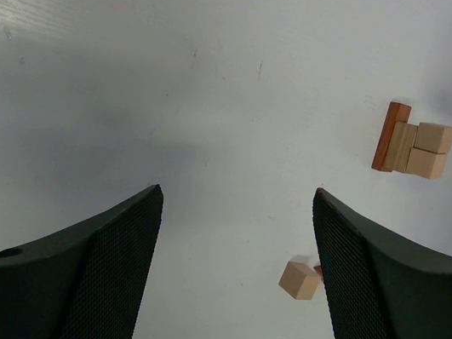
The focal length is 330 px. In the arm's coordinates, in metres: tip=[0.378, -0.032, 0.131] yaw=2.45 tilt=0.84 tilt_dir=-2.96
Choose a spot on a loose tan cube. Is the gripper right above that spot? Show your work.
Loose tan cube: pixel (300, 279)
Spot straight below the gripper: (144, 138)
Offset right in the image: about 0.156 m
Offset up in the image: about -0.177 m
Image right, in the arm's axes = (cos(yaw), sin(yaw)) = (cos(2.45), sin(2.45)) = (-0.770, 0.638)
Image up, in the arm's axes = (-sin(yaw), cos(yaw)) = (-0.638, -0.770)
Move = offset right * image right + offset up * image up = 0.156 * (-0.770, 0.638) + (-0.177) * (-0.638, -0.770) = (-0.007, 0.236) m
Target = tip + move = (0.378, -0.032) + (-0.007, 0.236) = (0.371, 0.204) m
Distance to move = sqrt((-0.007)^2 + 0.236^2) = 0.236 m
Lined up (within 0.02 m)? 0.236 >= 0.02, so no
